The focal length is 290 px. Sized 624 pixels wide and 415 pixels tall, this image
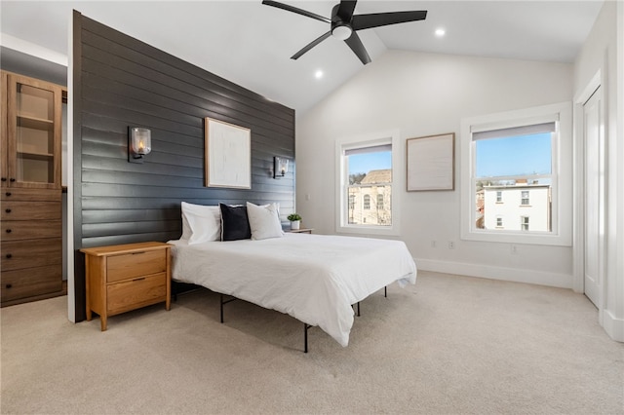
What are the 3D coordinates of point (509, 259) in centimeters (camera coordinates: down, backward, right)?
(71, -390, 267)

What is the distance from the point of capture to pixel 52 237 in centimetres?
313

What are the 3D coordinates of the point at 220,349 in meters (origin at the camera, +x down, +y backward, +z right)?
(1.02, -2.07, -0.65)

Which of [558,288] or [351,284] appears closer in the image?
[351,284]

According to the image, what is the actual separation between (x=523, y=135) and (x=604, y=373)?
10.3 feet

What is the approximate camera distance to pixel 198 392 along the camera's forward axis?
159cm

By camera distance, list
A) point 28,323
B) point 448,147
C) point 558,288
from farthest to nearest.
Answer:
point 448,147 > point 558,288 > point 28,323

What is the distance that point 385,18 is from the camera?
8.43ft

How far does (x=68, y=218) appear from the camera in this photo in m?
2.56

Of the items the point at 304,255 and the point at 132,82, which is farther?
the point at 132,82

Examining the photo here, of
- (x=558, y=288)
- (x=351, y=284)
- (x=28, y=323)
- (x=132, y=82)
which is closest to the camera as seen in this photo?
(x=351, y=284)

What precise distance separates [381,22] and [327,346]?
2.81 m

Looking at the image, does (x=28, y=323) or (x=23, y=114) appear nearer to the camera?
(x=28, y=323)

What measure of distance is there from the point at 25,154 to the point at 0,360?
216 cm

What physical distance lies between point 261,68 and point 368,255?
3230mm

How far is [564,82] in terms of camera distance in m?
3.54

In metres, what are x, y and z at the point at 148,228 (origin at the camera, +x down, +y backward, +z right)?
(0.23, -3.11, -1.76)

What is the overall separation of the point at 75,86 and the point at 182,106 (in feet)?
3.47

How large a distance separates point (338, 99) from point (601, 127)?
3.74 meters

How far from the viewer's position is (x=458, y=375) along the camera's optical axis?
1733 millimetres

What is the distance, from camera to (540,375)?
5.68 ft

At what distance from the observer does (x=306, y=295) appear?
1.96 m

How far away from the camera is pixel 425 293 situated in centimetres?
332
